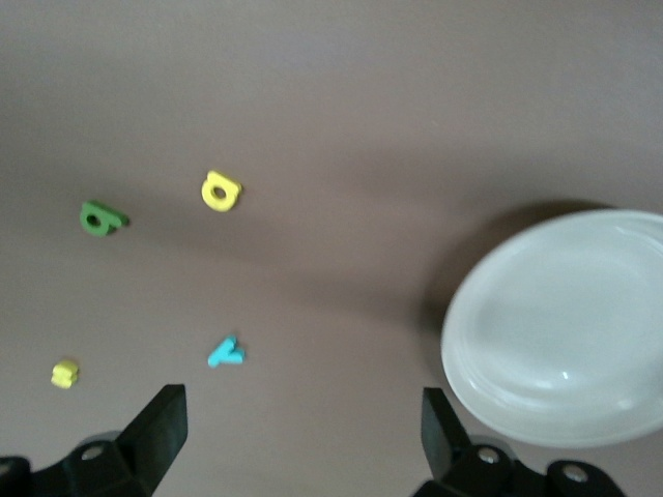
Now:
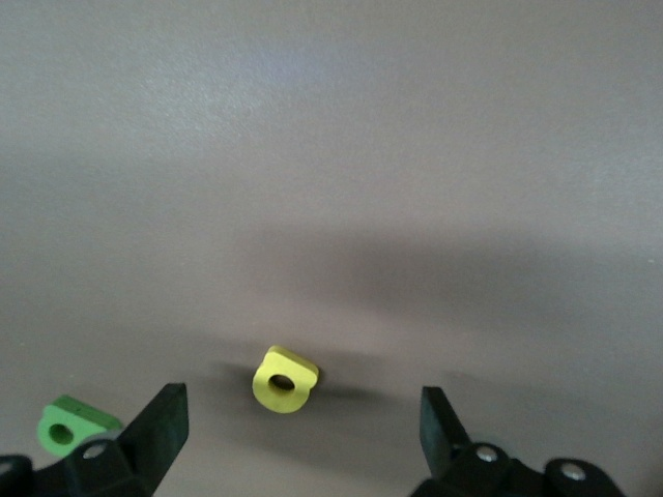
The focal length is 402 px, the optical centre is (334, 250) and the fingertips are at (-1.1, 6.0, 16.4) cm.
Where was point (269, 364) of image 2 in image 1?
[211, 180]
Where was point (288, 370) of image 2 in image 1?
[222, 184]
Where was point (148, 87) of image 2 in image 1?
out of view
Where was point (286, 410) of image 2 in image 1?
[222, 209]
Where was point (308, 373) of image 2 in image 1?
[234, 187]
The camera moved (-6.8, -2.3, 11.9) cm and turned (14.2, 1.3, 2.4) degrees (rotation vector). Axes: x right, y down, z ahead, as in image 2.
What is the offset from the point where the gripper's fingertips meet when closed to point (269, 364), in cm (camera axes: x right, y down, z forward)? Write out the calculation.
In image 1: (211, 180)
Lens distortion: small
Without the rotation = (211, 180) rotated by (-14.2, -1.3, -2.4) degrees = (202, 286)
Parallax in y = 286 - 364 = -78 px
Pixels from centre = 286 - 250 = 36 px
Depth = (focal length * move down - pixels from centre * move ahead) / parallax = (402 * (-2.3) - 36 * 11.9) / (-78) = (-924.6 - 428.4) / (-78) = -1353 / (-78) = 17.3 cm
Right of the camera = (x - centre x) * depth / focal length = (269 - 334) * 17.3 / 402 = -2.8 cm
Down from the camera = (y - centre y) * depth / focal length = (364 - 250) * 17.3 / 402 = 4.9 cm
Offset = (right, down, depth) - fingertips = (-2.8, 4.9, 17.3) - (-1.1, 6.0, 16.4) = (-1.7, -1.1, 0.9) cm
Between the fingers? maybe
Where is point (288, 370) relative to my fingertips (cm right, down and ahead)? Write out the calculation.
In image 1: (222, 184)
Lens distortion: small
Without the rotation = (222, 184) rotated by (-14.2, -1.3, -2.4) degrees = (212, 289)
Parallax in y = 289 - 370 = -81 px
Pixels from centre = 289 - 250 = 39 px
Depth = (focal length * move down - pixels from centre * move ahead) / parallax = (402 * (-2.3) - 39 * 11.9) / (-81) = (-924.6 - 464.1) / (-81) = -1388.7 / (-81) = 17.1 cm
Right of the camera = (x - centre x) * depth / focal length = (288 - 334) * 17.1 / 402 = -2.0 cm
Down from the camera = (y - centre y) * depth / focal length = (370 - 250) * 17.1 / 402 = 5.1 cm
Offset = (right, down, depth) - fingertips = (-2.0, 5.1, 17.1) - (-1.1, 6.0, 16.4) = (-0.9, -0.9, 0.7) cm
Between the fingers? maybe
